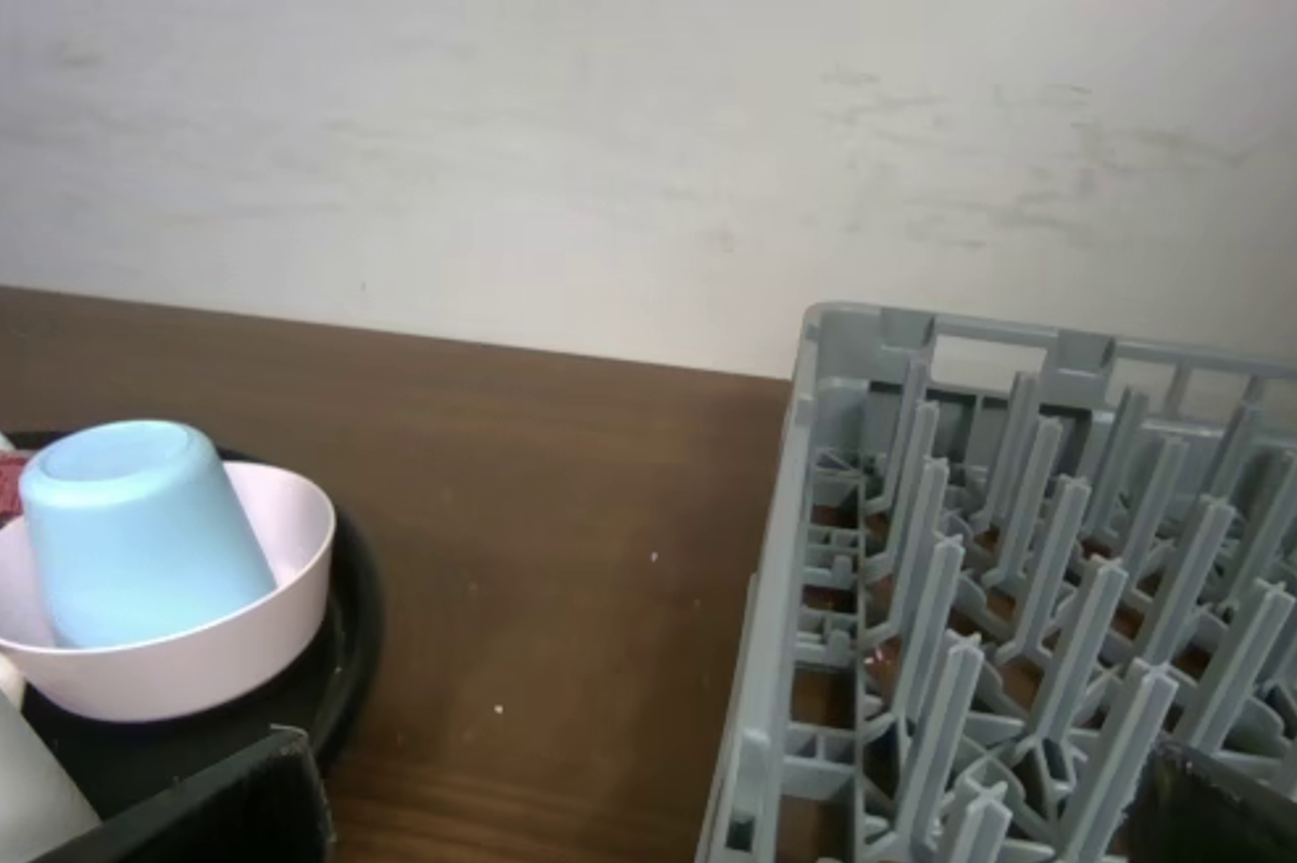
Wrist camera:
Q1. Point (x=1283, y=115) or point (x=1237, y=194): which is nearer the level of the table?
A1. point (x=1237, y=194)

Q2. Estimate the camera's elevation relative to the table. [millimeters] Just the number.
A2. 249

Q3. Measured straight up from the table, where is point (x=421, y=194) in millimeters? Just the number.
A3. 106

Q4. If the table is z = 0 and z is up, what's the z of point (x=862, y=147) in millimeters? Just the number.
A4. 166

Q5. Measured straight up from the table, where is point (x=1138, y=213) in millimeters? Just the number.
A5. 145

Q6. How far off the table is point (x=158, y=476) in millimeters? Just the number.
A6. 91

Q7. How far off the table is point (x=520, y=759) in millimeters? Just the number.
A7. 0

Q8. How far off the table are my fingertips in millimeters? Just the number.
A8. 172

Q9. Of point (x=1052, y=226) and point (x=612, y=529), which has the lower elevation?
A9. point (x=612, y=529)

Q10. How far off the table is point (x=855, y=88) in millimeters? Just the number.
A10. 200

